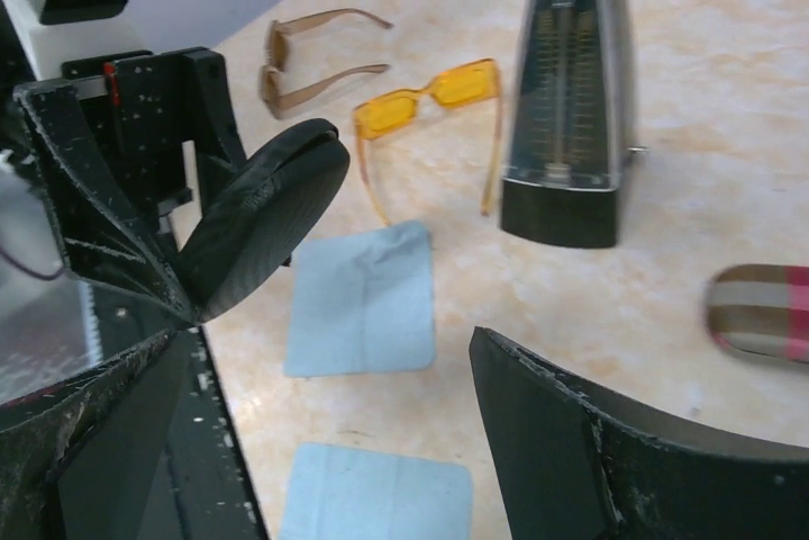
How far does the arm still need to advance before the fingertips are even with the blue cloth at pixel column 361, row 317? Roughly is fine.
Around 167 mm
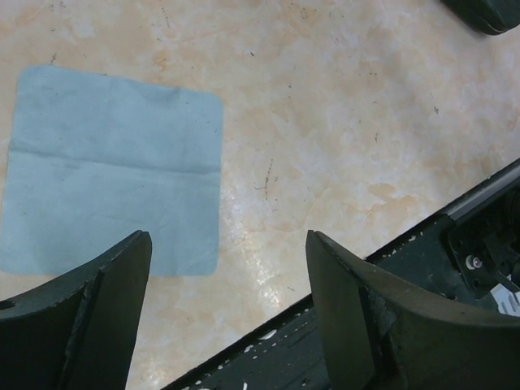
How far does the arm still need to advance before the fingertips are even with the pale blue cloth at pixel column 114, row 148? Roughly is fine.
Around 97 mm
